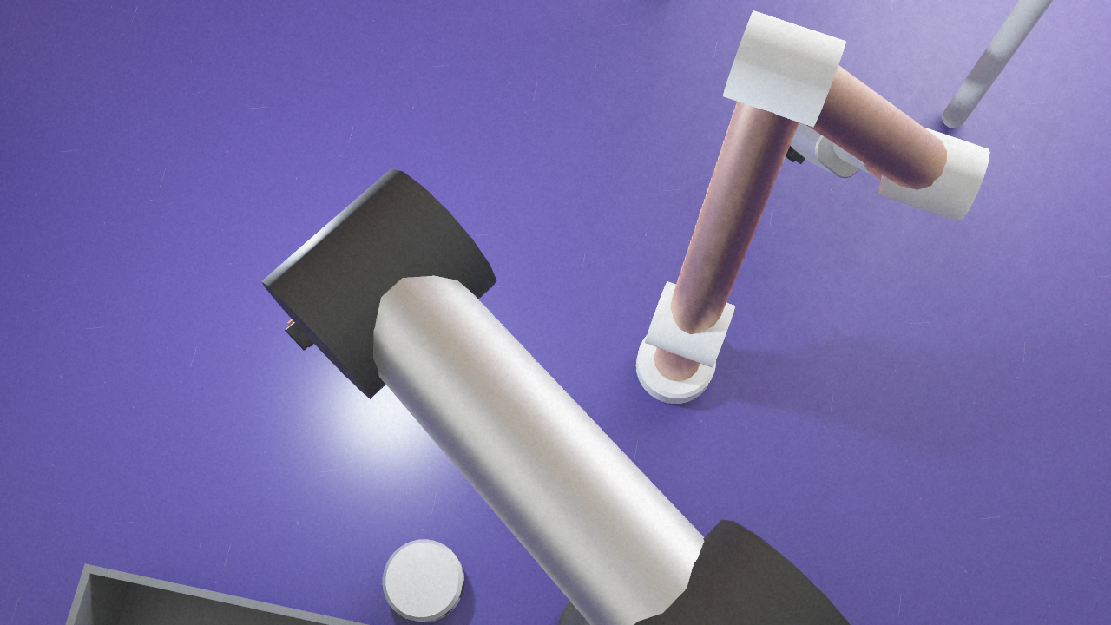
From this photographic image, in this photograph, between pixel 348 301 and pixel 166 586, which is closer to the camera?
pixel 348 301

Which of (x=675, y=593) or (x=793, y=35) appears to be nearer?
(x=675, y=593)

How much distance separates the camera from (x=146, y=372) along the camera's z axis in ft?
4.45

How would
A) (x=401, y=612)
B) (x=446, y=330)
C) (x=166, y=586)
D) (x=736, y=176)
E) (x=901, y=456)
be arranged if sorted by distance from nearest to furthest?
(x=446, y=330) → (x=736, y=176) → (x=166, y=586) → (x=401, y=612) → (x=901, y=456)

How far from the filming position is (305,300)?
768 millimetres

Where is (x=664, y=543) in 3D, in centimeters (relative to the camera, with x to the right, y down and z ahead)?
(6.2, 13.1, 67.4)

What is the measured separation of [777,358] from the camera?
135.8 centimetres

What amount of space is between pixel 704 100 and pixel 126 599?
87.8cm

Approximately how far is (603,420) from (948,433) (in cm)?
38.7

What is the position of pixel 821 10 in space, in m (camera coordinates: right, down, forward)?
(0.335, -0.379, 1.492)

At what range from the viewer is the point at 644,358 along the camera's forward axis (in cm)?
132.3

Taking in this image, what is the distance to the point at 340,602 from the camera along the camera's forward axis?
4.194 ft

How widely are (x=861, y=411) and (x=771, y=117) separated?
0.54m

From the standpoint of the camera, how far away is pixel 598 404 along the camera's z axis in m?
1.34

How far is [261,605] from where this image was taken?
116.1 centimetres

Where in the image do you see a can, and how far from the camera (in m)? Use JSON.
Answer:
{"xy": [423, 581], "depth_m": 1.251}

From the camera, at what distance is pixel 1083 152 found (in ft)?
4.71

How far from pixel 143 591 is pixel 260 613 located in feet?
0.43
